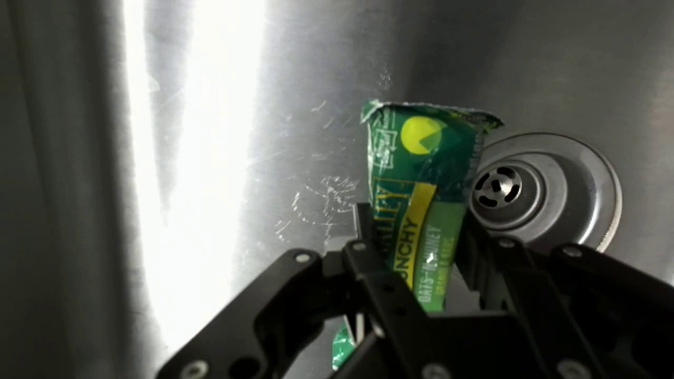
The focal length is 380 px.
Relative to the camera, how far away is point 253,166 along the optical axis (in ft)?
0.760

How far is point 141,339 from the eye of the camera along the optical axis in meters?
0.279

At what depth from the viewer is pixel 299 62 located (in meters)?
0.208

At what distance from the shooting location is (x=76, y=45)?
0.654ft

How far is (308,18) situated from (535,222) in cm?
21.1

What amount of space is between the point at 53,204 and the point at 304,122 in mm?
148

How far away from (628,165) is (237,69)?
0.237 meters

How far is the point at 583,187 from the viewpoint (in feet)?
0.813

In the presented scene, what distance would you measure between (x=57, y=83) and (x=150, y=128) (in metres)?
0.049

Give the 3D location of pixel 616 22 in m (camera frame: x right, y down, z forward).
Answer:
(0.144, -0.084, 0.200)

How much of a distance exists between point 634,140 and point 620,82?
0.125ft

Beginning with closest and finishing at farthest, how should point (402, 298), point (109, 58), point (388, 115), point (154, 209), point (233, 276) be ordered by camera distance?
point (402, 298) → point (388, 115) → point (109, 58) → point (154, 209) → point (233, 276)

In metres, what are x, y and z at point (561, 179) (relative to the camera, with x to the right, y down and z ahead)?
(0.146, -0.004, 0.254)

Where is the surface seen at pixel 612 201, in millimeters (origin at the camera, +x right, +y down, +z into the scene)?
(172, 11, 243)

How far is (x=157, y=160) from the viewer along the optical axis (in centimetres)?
23.0

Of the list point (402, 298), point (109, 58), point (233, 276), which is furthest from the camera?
point (233, 276)

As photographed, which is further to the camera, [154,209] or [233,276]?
[233,276]

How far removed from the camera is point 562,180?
25.4 centimetres

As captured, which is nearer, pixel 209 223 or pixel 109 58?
pixel 109 58

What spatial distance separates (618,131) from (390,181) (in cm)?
16.8

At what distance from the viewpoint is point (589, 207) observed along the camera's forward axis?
252 millimetres

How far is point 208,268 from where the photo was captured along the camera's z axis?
0.851ft
